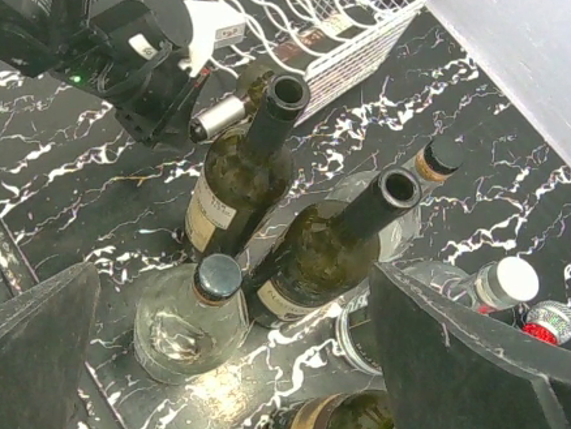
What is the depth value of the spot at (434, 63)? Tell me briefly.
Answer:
79.1 cm, roughly.
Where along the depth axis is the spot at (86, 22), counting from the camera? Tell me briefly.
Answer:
The spot at (86, 22) sits about 36.0 cm away.
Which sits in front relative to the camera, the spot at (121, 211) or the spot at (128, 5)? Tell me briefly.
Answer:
The spot at (128, 5).
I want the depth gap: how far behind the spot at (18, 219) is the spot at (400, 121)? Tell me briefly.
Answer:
20.7 cm more distance.
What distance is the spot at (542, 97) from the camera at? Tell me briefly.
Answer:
It's 78.2 cm away.
